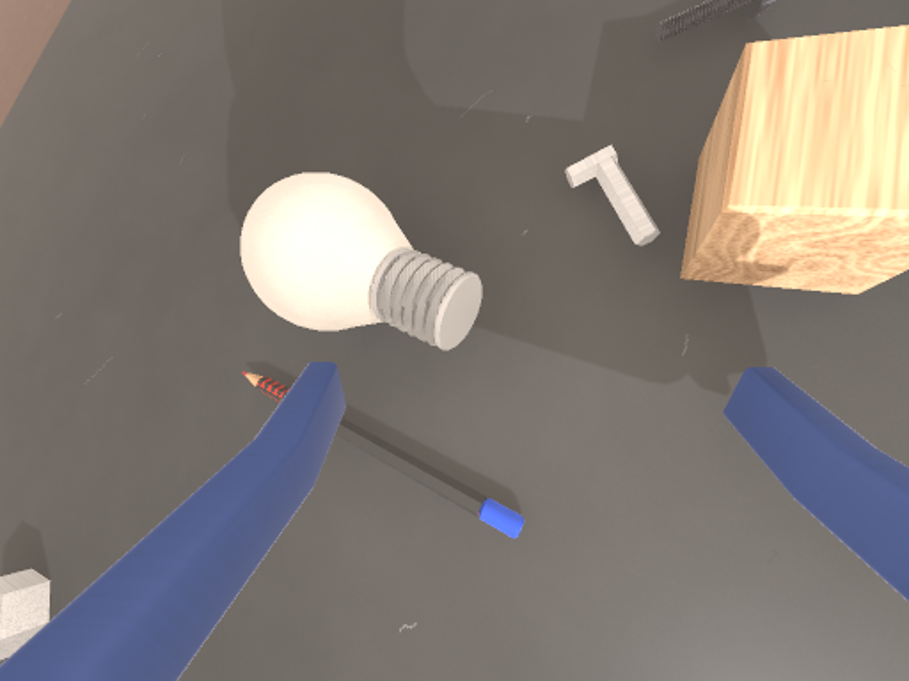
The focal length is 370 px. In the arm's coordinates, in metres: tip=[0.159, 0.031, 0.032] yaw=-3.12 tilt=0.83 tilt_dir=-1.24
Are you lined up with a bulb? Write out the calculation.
Bulb: at (350, 263)
Where the gripper would land if it went straight down: (546, 396)
Error right in the image ≈ -0.050 m
Error up in the image ≈ 0.037 m
Image right, in the arm's axes = (cos(yaw), sin(yaw)) = (cos(-3.12), sin(-3.12)) = (-1.000, -0.022)
Image up, in the arm's axes = (-sin(yaw), cos(yaw)) = (0.022, -1.000)
Move = error right × image right + error up × image up = -0.050 × (-1.000, -0.022) + 0.037 × (0.022, -1.000) = (0.051, -0.036) m
New position = tip + move = (0.159, 0.031) + (0.051, -0.036) = (0.210, -0.005) m
Length of the move = √(0.051² + (-0.036)²) = 0.062 m
Lined up (within 0.02 m)? 0.062 ≥ 0.02, so no
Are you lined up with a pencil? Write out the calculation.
Pencil: at (412, 469)
Where the gripper would land if it went straight down: (546, 396)
Error right in the image ≈ -0.046 m
Error up in the image ≈ -0.025 m
Image right, in the arm's axes = (cos(yaw), sin(yaw)) = (cos(-3.12), sin(-3.12)) = (-1.000, -0.022)
Image up, in the arm's axes = (-sin(yaw), cos(yaw)) = (0.022, -1.000)
Move = error right × image right + error up × image up = -0.046 × (-1.000, -0.022) + (-0.025) × (0.022, -1.000) = (0.045, 0.026) m
New position = tip + move = (0.159, 0.031) + (0.045, 0.026) = (0.204, 0.057) m
Length of the move = √(0.045² + 0.026²) = 0.052 m
Lined up (within 0.02 m)? 0.052 ≥ 0.02, so no
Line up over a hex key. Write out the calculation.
Hex key: at (616, 192)
Where the gripper would land if it went straight down: (546, 396)
Error right in the image ≈ 0.026 m
Error up in the image ≈ 0.067 m
Image right, in the arm's axes = (cos(yaw), sin(yaw)) = (cos(-3.12), sin(-3.12)) = (-1.000, -0.022)
Image up, in the arm's axes = (-sin(yaw), cos(yaw)) = (0.022, -1.000)
Move = error right × image right + error up × image up = 0.026 × (-1.000, -0.022) + 0.067 × (0.022, -1.000) = (-0.025, -0.068) m
New position = tip + move = (0.159, 0.031) + (-0.025, -0.068) = (0.134, -0.037) m
Length of the move = √((-0.025)² + (-0.068)²) = 0.072 m
Lined up already (within 0.02 m)? 0.072 ≥ 0.02, so no
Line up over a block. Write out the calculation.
Block: at (806, 167)
Where the gripper would land if it went straight down: (546, 396)
Error right in the image ≈ 0.059 m
Error up in the image ≈ 0.044 m
Image right, in the arm's axes = (cos(yaw), sin(yaw)) = (cos(-3.12), sin(-3.12)) = (-1.000, -0.022)
Image up, in the arm's axes = (-sin(yaw), cos(yaw)) = (0.022, -1.000)
Move = error right × image right + error up × image up = 0.059 × (-1.000, -0.022) + 0.044 × (0.022, -1.000) = (-0.058, -0.045) m
New position = tip + move = (0.159, 0.031) + (-0.058, -0.045) = (0.101, -0.014) m
Length of the move = √((-0.058)² + (-0.045)²) = 0.073 m
Lined up already (within 0.02 m)? 0.073 ≥ 0.02, so no
